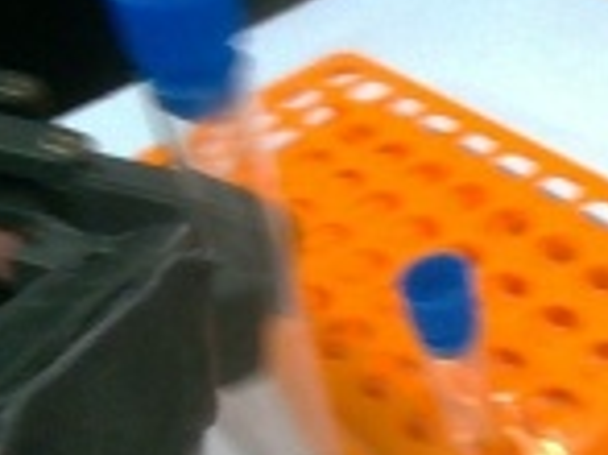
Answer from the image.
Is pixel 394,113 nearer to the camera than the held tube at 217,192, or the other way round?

The held tube at 217,192

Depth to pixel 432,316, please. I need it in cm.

18.2 centimeters

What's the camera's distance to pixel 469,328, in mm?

186 millimeters

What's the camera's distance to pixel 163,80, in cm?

12.9 centimeters

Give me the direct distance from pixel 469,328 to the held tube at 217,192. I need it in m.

0.068 meters

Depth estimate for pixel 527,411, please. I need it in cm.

23.6 centimeters

